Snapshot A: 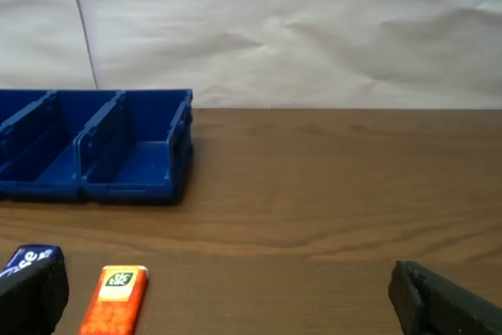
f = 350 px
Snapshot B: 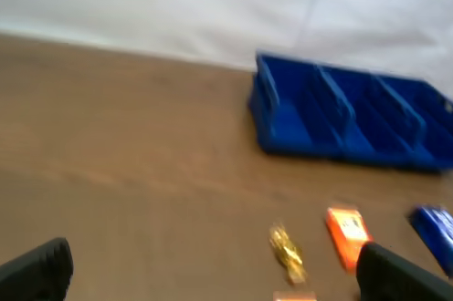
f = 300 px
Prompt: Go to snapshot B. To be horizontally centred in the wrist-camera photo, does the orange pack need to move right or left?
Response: left

